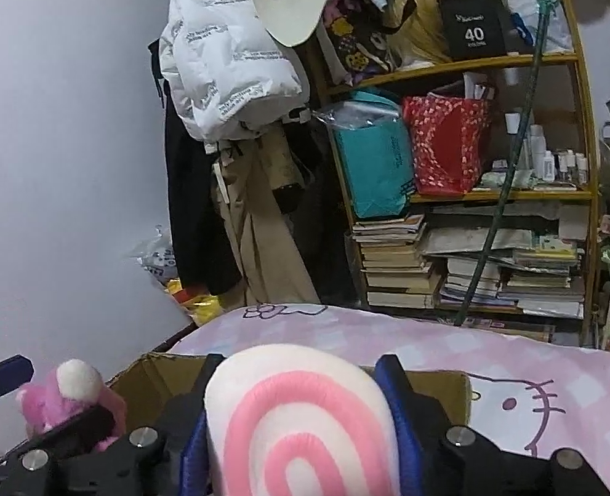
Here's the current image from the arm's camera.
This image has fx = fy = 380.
Quick one: pixel column 32, row 360 nearer the lens than the pink spiral seen at column 310, row 480?
1. Yes
2. No
Answer: 2
Does pixel column 335, row 394 lie farther from the camera than pixel column 488, row 50?
1. No
2. Yes
Answer: 1
Pixel column 148, row 271 and pixel column 553, row 493: which one is nearer to the camera?
1. pixel column 148, row 271
2. pixel column 553, row 493
Answer: 2
Next, the distance between the pink spiral seen at column 310, row 480 and pixel column 96, row 325.
1. 425.6 cm
2. 185.6 cm
3. 122.6 cm
4. 281.1 cm
Answer: 3
what depth is pixel column 174, row 279 at
1. 220.9 cm
2. 114.9 cm
Answer: 2
